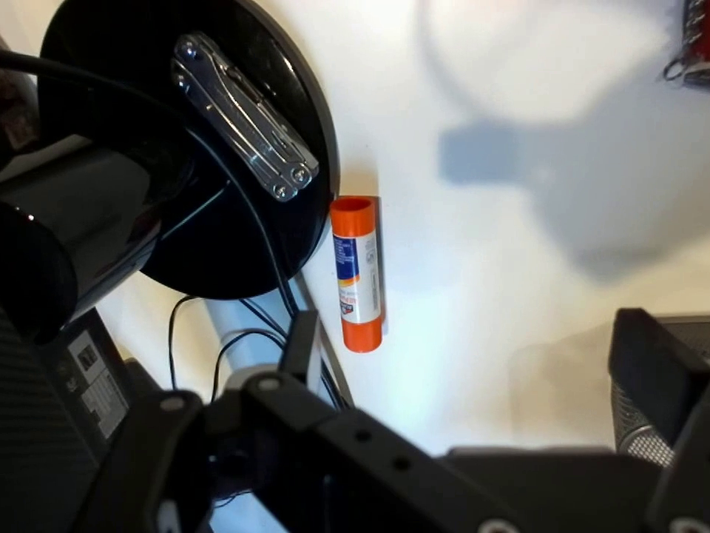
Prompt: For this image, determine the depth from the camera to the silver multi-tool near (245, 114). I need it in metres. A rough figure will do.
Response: 0.29

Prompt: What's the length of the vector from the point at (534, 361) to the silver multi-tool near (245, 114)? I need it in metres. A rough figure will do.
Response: 0.24

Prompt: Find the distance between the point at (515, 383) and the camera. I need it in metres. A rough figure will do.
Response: 0.38

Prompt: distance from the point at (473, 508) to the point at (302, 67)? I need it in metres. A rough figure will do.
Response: 0.27

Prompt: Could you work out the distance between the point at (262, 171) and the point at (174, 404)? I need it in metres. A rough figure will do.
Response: 0.21

